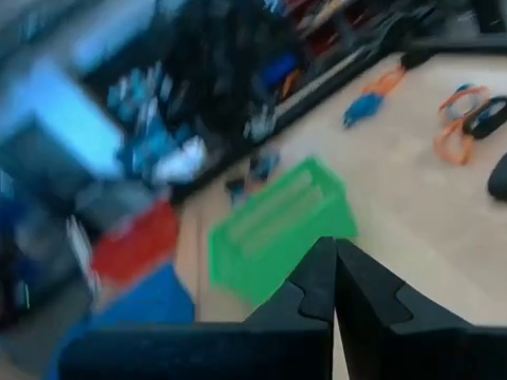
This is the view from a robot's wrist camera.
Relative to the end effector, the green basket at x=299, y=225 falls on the left.
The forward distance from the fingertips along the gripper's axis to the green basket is 17.8 centimeters.
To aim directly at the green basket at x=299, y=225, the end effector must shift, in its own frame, down.
